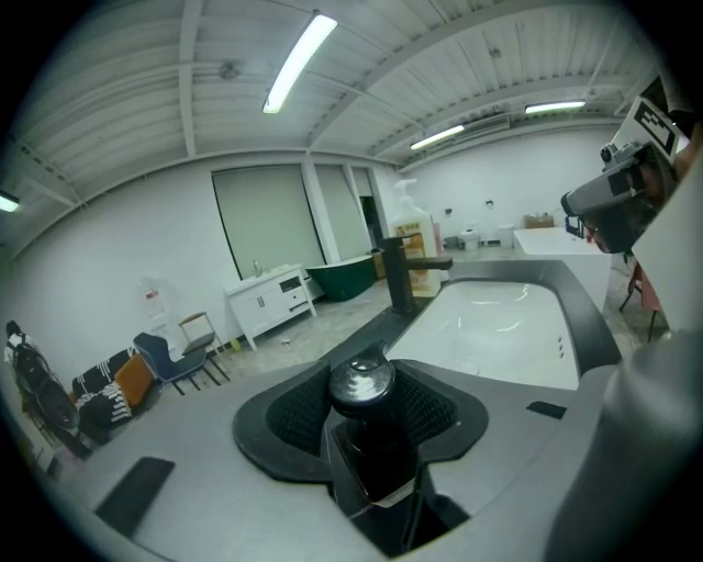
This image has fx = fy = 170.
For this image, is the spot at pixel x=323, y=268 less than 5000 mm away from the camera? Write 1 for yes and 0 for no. 1
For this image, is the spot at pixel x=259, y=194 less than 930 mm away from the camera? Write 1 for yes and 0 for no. 0
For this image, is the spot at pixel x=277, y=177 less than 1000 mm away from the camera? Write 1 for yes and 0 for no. 0
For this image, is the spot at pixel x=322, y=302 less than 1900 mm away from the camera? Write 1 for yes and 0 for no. 0
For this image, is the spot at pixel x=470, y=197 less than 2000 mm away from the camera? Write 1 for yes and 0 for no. 0
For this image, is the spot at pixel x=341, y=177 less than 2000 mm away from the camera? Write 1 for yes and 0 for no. 0
